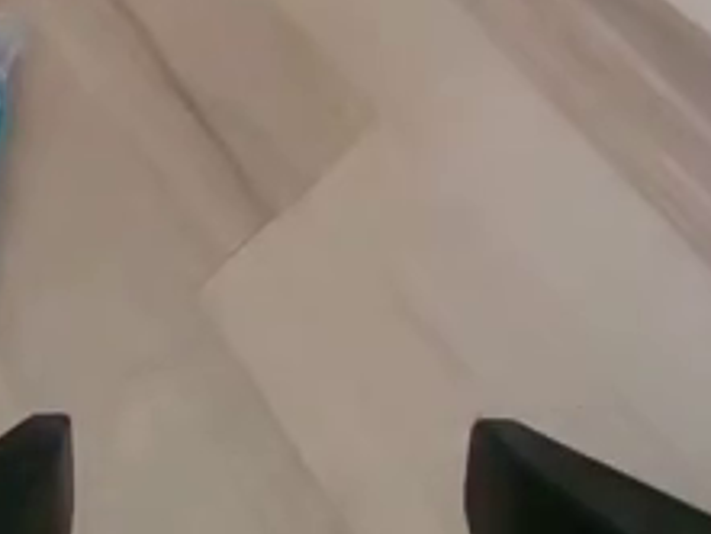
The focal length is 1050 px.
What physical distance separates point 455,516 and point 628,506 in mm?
83

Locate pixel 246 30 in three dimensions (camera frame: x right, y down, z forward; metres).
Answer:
(-0.022, -0.047, 0.209)

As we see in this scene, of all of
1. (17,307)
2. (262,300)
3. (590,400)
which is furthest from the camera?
(17,307)

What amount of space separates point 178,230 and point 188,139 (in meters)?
0.019

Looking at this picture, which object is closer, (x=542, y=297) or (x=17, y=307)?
(x=542, y=297)

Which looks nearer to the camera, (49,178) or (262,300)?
(262,300)

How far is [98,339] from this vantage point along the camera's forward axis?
20.2 cm

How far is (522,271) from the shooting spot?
17.5 centimetres

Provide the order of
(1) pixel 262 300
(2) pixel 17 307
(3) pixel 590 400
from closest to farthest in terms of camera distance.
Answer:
(3) pixel 590 400 < (1) pixel 262 300 < (2) pixel 17 307

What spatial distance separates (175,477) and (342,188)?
0.061 meters

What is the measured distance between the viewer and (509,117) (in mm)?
183

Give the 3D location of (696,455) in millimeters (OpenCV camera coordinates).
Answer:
(47, 27, 158)

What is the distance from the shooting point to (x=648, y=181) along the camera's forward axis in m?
0.172

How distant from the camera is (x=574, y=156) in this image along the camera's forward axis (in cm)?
17.7

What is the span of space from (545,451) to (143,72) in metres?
0.144

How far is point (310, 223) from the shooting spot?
0.191 metres

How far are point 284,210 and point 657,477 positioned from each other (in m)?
0.078

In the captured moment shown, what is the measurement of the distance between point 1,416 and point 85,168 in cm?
5.5

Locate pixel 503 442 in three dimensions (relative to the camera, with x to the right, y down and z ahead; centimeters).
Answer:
(1.4, 1.7, 10.3)

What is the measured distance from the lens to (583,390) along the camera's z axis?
0.166 meters

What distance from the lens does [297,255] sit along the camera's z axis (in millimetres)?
191

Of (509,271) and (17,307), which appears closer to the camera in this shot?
(509,271)

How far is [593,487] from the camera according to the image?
91mm
